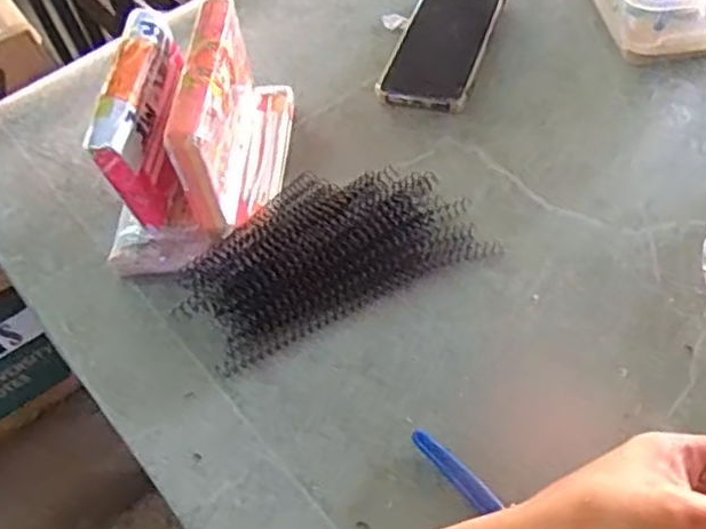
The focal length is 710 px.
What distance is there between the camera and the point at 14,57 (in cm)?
109.8

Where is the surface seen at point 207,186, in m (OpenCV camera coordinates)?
(-0.099, -0.053, 0.516)

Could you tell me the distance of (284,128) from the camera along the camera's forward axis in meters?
0.64

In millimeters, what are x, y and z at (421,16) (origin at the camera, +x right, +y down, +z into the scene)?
(71, -245, 718)

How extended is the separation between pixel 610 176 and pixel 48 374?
48.82 inches

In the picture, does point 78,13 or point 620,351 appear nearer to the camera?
point 620,351

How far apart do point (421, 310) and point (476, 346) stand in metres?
0.05

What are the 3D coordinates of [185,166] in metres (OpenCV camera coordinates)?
(-0.110, -0.065, 0.500)

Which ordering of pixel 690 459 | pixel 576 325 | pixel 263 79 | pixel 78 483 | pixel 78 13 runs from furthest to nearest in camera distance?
pixel 78 13
pixel 78 483
pixel 263 79
pixel 576 325
pixel 690 459

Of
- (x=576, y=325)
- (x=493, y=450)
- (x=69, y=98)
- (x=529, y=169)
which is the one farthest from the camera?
(x=69, y=98)

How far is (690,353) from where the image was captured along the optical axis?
0.45 meters

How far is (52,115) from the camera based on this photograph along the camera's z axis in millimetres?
742

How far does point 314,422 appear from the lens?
18.42 inches

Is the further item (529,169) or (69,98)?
(69,98)

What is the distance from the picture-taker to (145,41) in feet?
1.84

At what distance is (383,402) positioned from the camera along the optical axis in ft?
1.53

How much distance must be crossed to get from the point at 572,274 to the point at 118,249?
34.3 cm

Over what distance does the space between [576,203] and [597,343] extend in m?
0.13

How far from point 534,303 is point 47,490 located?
1.33 metres

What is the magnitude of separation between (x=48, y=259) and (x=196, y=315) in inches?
6.53

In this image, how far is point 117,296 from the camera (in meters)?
0.56

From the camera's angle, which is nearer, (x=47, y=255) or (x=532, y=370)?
(x=532, y=370)

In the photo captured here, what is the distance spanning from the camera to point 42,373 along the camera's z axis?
4.746ft
